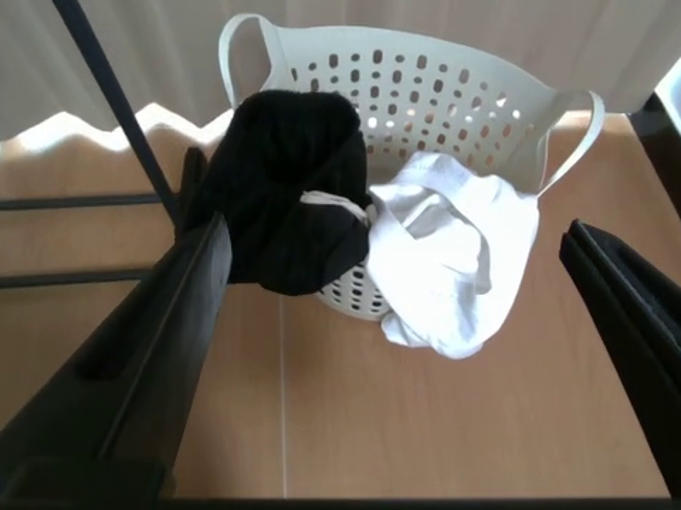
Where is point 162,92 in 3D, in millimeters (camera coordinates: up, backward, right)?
(325, -944, -354)

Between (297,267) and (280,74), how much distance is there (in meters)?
0.336

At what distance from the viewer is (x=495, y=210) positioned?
0.489 m

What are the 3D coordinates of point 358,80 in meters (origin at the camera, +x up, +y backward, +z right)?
(0.288, -0.762, 0.030)

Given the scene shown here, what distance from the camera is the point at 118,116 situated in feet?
1.966

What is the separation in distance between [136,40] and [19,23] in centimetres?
17.3

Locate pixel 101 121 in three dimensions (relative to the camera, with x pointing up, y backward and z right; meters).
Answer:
(0.271, -0.958, -0.480)

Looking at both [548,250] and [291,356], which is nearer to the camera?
[291,356]

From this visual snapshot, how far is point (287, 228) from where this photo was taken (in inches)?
18.83

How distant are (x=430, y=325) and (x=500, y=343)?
36.9cm

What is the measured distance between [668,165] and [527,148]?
577 millimetres

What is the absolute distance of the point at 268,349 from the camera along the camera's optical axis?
2.576 feet

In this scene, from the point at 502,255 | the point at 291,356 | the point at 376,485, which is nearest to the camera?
the point at 502,255

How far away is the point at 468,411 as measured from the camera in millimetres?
736

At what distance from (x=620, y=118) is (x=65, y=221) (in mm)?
1232

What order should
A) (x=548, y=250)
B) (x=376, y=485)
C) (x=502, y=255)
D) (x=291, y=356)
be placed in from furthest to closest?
(x=548, y=250), (x=291, y=356), (x=376, y=485), (x=502, y=255)

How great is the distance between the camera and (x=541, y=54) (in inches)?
35.78

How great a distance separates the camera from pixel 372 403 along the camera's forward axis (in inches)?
29.22

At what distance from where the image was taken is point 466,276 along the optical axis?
1.559 feet

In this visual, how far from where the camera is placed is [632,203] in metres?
0.976

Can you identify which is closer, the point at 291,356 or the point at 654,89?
the point at 291,356

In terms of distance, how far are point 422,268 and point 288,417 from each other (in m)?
0.386
